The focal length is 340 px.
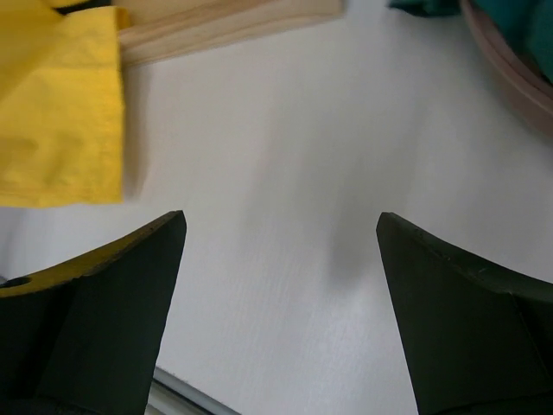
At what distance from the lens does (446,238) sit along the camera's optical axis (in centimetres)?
28.8

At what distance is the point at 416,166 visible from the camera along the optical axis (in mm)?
309

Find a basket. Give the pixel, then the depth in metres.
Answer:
[510,79], 0.200 metres

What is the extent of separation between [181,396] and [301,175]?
267mm

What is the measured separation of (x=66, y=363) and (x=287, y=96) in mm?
338

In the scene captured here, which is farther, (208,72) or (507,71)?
(208,72)

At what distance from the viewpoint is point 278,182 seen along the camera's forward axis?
0.35 meters

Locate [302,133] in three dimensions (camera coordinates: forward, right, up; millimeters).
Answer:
(356, 22, 63)

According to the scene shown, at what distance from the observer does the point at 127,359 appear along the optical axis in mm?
98

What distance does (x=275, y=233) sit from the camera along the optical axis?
0.34 m

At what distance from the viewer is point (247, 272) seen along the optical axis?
13.62 inches

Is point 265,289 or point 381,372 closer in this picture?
point 381,372

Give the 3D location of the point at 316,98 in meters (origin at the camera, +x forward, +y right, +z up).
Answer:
(0.359, 0.037, 0.101)

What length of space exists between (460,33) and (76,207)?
1.663ft

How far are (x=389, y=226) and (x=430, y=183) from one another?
0.19 metres

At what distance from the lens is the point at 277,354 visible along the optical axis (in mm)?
319

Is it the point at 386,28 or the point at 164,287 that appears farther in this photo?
the point at 386,28

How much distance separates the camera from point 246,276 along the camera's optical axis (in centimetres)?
34.5
